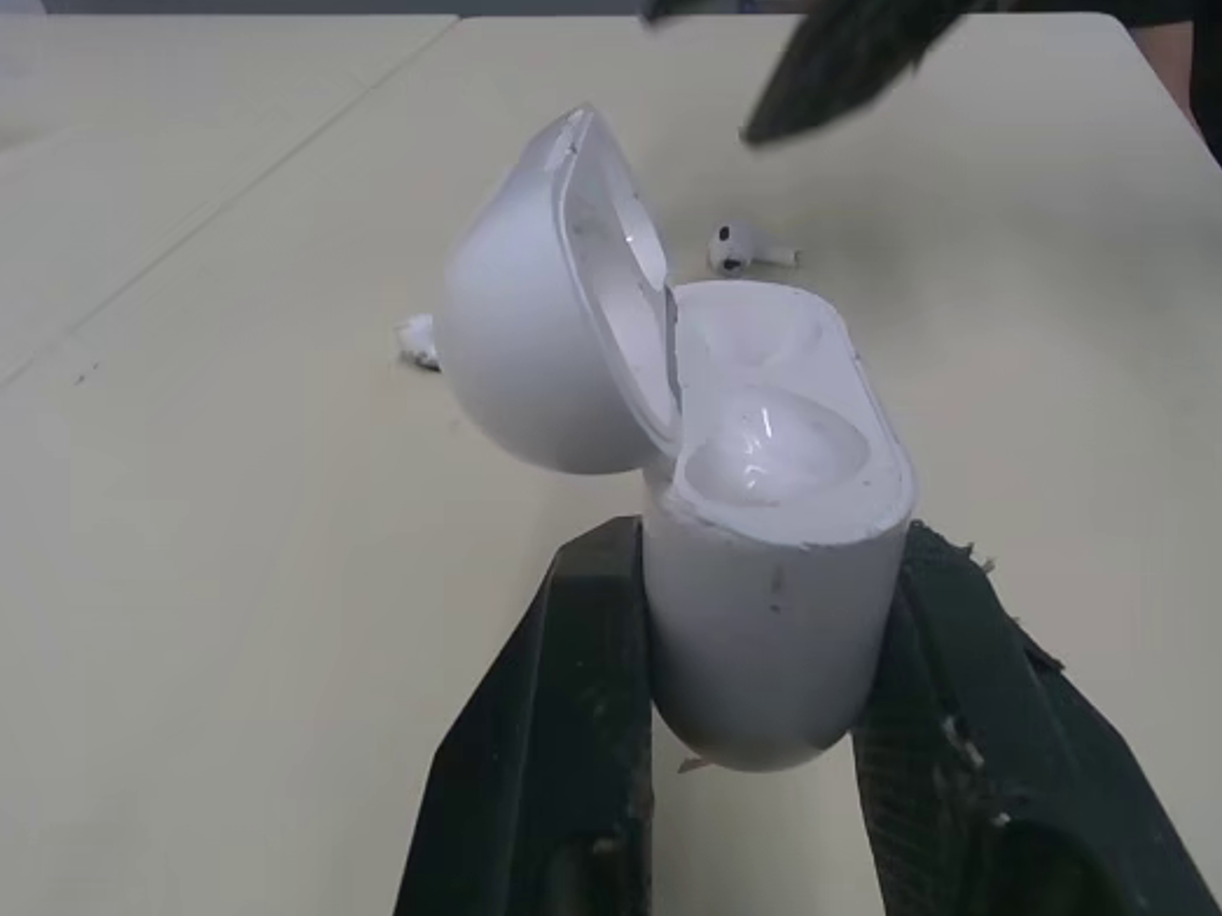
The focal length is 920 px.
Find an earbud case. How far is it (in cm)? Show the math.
Pixel: (727, 391)
Opposite edges: (521, 160), (866, 694)
Span in the image = sqrt((866 - 521)^2 + (694 - 160)^2) = 636 px
Actual span: about 5.1 cm
Depth = focal length * actual span / span in the image = 920 * 5.1 / 636 = 7.4 cm
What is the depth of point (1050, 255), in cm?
30.1
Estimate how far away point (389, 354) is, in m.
0.272
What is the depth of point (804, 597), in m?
0.066
